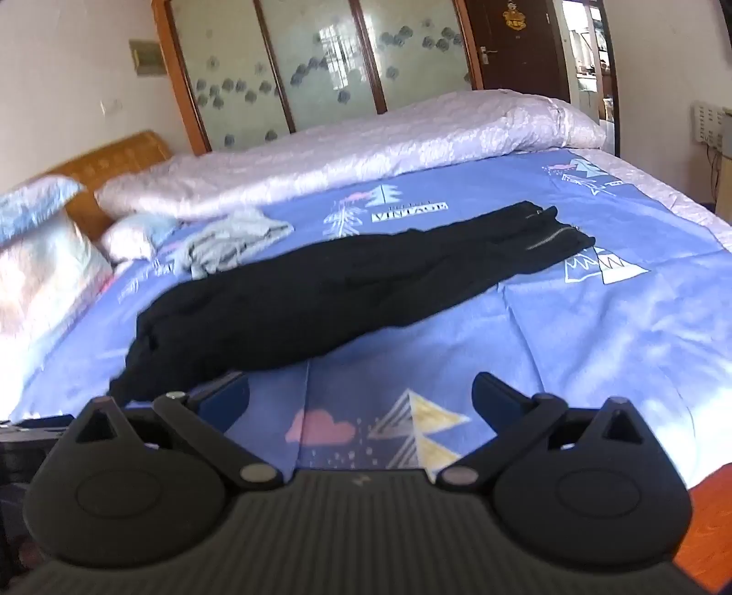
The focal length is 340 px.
How far back from the lens is the spot at pixel (431, 311)? A rough figure will do.
Answer: ~45 centimeters
What depth would a depth sensor at the camera report for the spot at pixel (264, 127)? A rough figure will do.
Answer: ~217 centimeters
Please compare the spot at pixel (441, 43) and the spot at pixel (600, 432) and say which is nearer to the camera.
Answer: The spot at pixel (600, 432)
